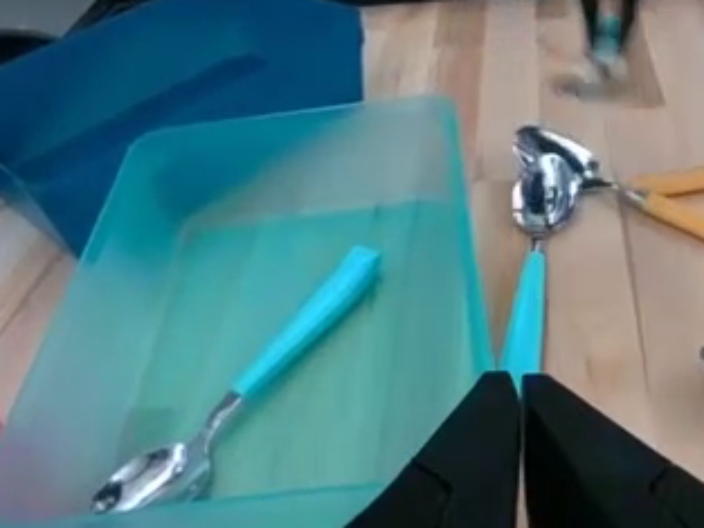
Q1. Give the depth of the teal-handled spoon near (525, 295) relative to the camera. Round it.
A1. ~36 cm

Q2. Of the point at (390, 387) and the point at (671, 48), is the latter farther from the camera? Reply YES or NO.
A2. YES

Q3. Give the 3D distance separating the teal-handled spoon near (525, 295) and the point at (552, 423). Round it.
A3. ~29 cm

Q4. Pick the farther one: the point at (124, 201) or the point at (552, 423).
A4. The point at (124, 201)

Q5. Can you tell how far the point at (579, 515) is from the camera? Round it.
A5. ~7 cm

